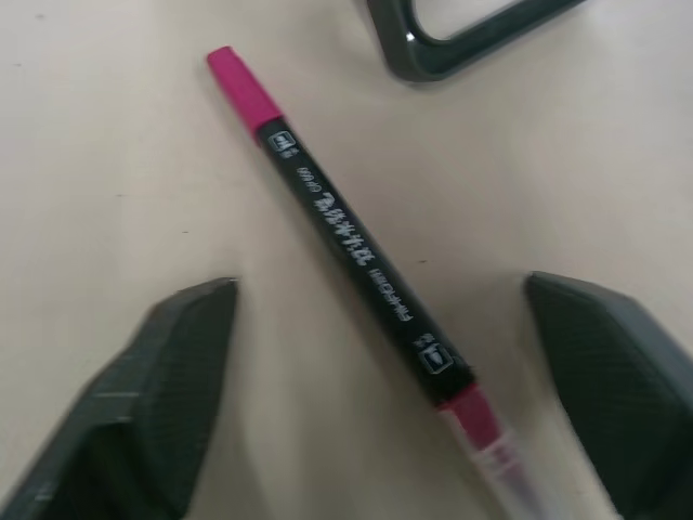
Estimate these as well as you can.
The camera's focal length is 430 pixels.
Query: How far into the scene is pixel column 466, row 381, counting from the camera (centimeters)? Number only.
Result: 8.7
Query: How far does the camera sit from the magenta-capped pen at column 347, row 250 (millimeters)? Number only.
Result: 96
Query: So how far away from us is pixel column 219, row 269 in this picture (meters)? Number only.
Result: 0.104
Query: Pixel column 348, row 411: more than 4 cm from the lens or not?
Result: Yep
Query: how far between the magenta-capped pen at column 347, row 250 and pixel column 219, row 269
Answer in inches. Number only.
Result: 1.3
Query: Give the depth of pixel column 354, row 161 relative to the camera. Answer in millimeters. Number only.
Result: 112
